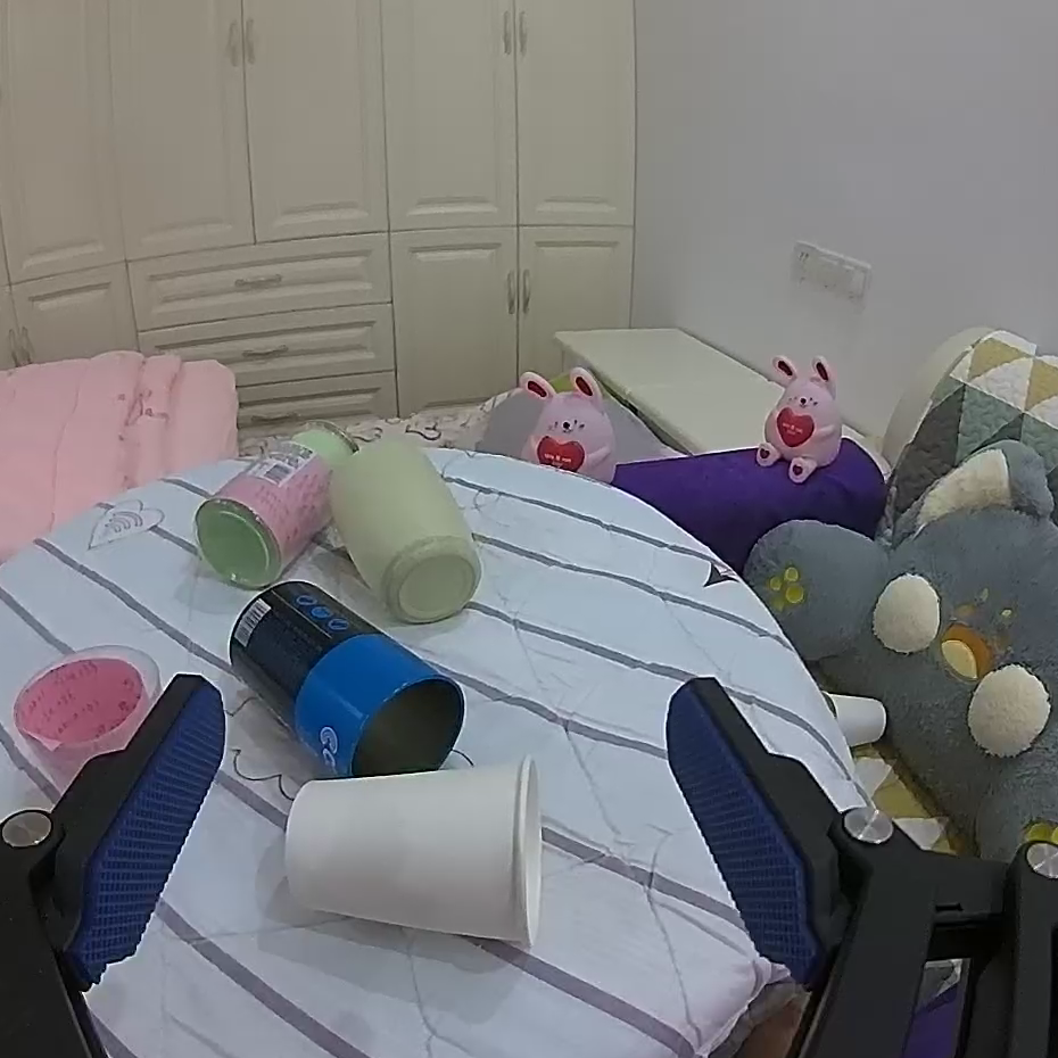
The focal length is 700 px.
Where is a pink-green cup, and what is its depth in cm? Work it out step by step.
Position in the image: (261, 515)
Edges: (245, 467), (313, 535)
Apparent span = √((313 − 245)² + (535 − 467)²) = 96 px
Actual span ≈ 6.3 cm
Distance = focal length × actual span ÷ apparent span = 700 × 6.3 ÷ 96 = 45.9 cm
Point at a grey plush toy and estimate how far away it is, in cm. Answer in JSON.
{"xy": [991, 649], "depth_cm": 55.0}
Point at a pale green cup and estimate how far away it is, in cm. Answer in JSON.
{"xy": [405, 534], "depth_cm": 39.8}
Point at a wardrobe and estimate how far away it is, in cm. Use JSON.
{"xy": [251, 102], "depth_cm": 169.9}
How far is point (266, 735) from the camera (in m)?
0.332
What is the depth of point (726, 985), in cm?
20.8
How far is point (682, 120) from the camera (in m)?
1.671
